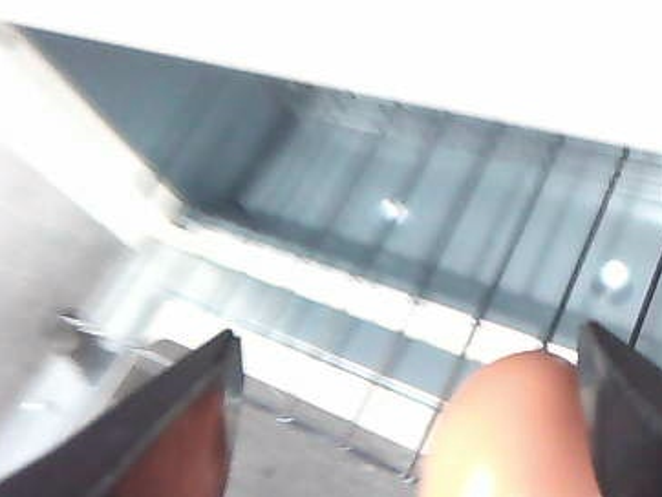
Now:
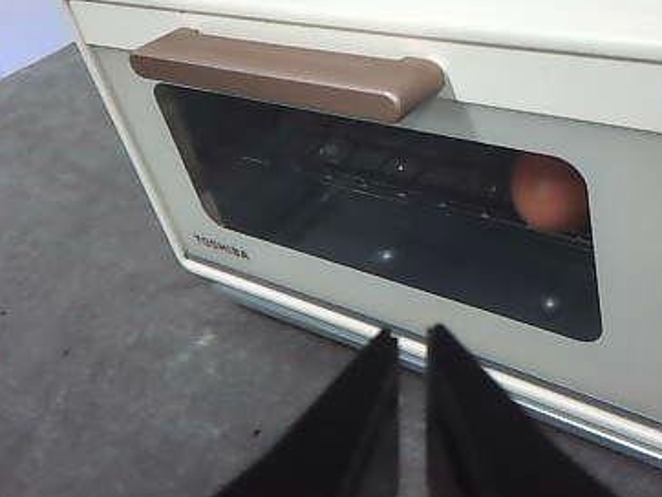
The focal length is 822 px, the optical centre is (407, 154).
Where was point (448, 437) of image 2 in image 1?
on the gripper
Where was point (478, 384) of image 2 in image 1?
on the gripper
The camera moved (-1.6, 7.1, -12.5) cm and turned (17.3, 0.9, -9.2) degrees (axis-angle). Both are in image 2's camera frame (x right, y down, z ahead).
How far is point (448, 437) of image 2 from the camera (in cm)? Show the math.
Match in image 1: it moves with the camera, so can't triangulate
Depth ≈ 9.2 cm
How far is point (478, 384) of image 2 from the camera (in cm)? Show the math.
Match in image 1: it moves with the camera, so can't triangulate
Depth ≈ 10.1 cm
